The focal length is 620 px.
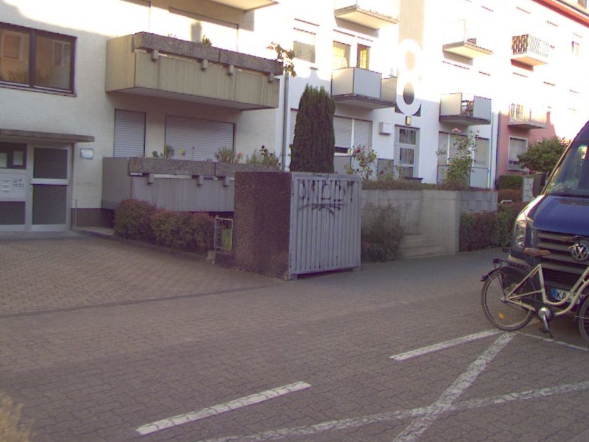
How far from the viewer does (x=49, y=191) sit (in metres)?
14.0

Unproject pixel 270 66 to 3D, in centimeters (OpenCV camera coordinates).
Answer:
(-66, -397, 1638)

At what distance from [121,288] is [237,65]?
31.0 feet

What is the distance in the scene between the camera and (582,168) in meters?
8.51

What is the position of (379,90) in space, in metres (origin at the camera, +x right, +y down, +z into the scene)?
(2.81, -4.19, 20.83)

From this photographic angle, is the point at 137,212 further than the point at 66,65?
No

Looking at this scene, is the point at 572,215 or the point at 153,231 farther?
the point at 153,231

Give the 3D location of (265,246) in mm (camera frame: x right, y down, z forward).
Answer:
(-458, 374, 9661)

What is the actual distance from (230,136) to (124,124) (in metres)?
3.44

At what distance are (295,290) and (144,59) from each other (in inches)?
308

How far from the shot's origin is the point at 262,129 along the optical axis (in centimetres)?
1853

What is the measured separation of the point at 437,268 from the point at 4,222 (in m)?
9.16

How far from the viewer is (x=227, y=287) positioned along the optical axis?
8.33 meters

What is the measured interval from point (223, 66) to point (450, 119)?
13143 mm

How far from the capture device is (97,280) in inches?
327

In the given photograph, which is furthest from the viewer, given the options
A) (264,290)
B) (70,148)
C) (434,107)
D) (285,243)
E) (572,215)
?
(434,107)

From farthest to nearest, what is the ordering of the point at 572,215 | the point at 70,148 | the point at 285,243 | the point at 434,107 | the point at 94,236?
the point at 434,107 > the point at 70,148 > the point at 94,236 > the point at 285,243 > the point at 572,215

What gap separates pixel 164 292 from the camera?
7781 millimetres

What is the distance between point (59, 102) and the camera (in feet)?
45.6

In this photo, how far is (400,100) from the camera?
23.3m

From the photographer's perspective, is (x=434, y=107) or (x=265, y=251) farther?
(x=434, y=107)

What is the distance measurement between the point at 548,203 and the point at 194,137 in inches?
442

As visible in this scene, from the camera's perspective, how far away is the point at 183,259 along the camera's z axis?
10.5m
